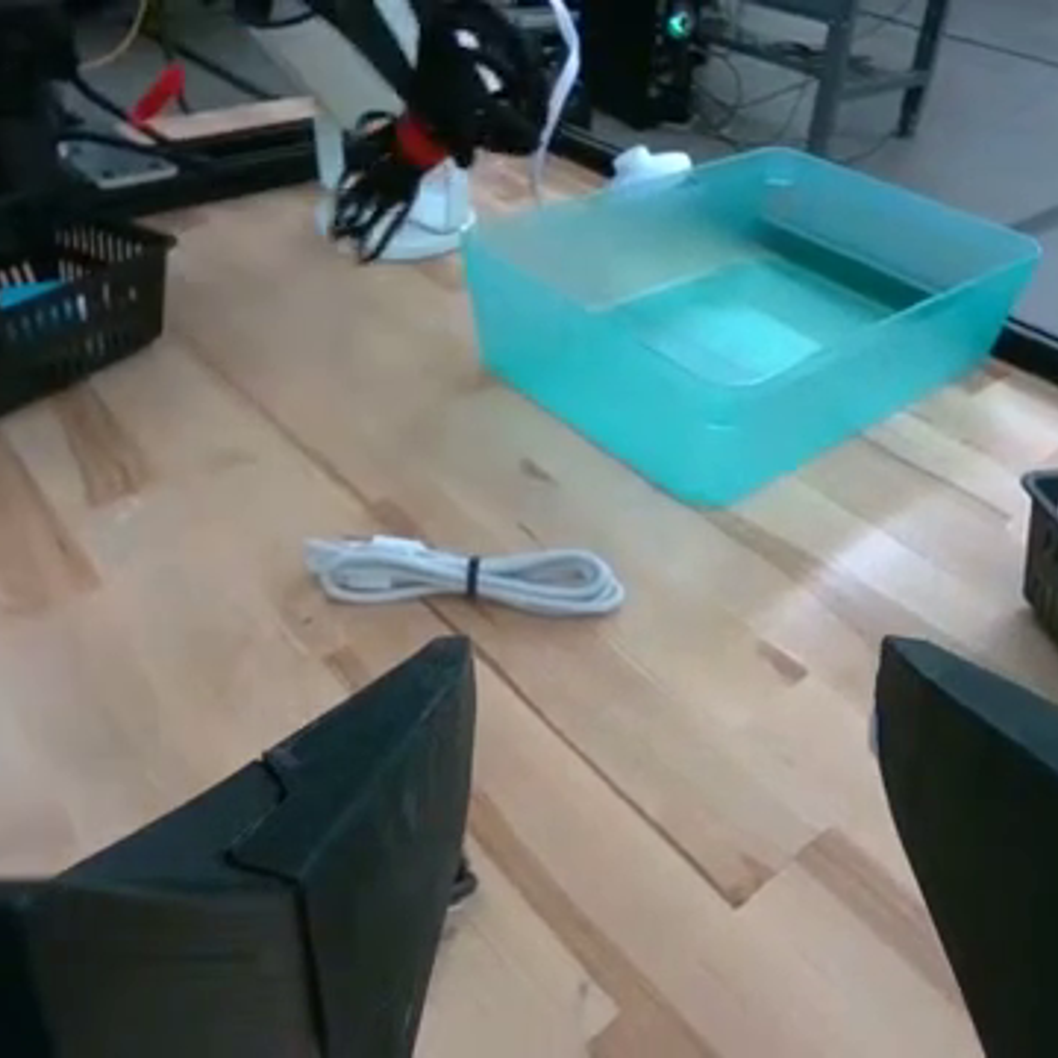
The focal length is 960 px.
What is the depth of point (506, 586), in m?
0.35
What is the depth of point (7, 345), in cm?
41.7
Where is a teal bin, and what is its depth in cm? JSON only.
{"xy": [730, 307], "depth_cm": 56.3}
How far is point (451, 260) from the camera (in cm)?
59.1
